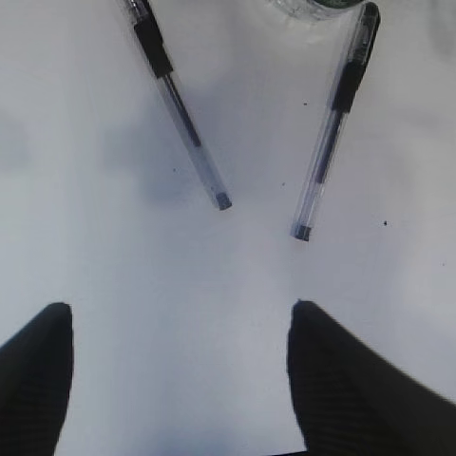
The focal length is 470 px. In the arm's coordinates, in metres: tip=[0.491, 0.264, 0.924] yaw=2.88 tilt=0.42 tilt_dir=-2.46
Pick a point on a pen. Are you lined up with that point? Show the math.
Pen: pixel (364, 37)
Spot straight below the gripper: (112, 259)
Offset right in the picture: about 0.153 m
Offset up in the picture: about 0.135 m
Picture right, in the arm's axes = (cos(yaw), sin(yaw)) = (cos(2.88), sin(2.88)) = (-0.966, 0.259)
Picture up, in the arm's axes = (-sin(yaw), cos(yaw)) = (-0.259, -0.966)
Move = offset right * picture right + offset up * picture up = 0.153 * (-0.966, 0.259) + 0.135 * (-0.259, -0.966) = (-0.183, -0.091) m
Target = tip + move = (0.491, 0.264) + (-0.183, -0.091) = (0.308, 0.173) m
Length of the move = sqrt((-0.183)^2 + (-0.091)^2) = 0.204 m
Lined up (within 0.02 m)? 0.204 >= 0.02, so no
